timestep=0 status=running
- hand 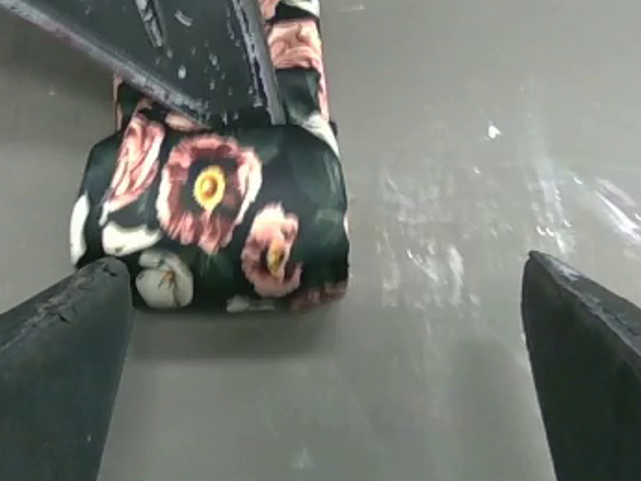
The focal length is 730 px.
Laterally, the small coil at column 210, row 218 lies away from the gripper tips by 0.9 inches left.
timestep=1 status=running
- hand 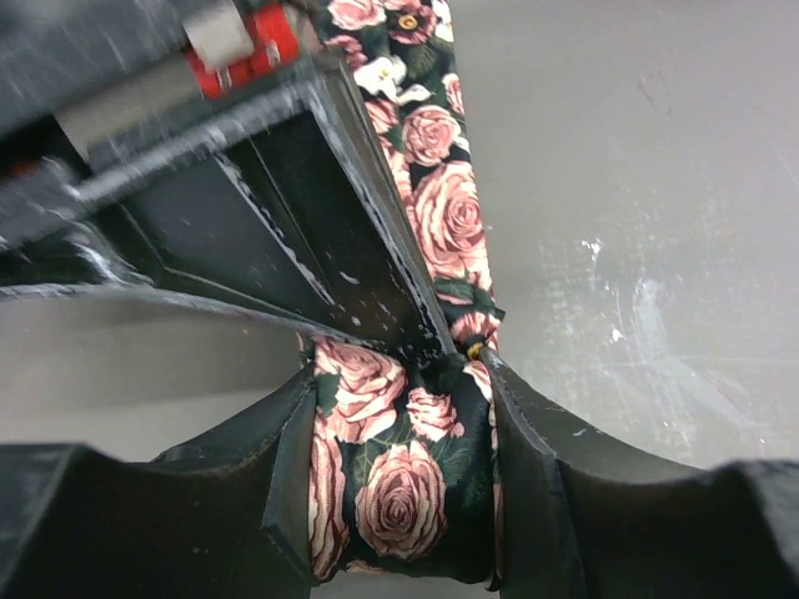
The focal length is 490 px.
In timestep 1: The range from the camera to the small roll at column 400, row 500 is 4.2 inches.
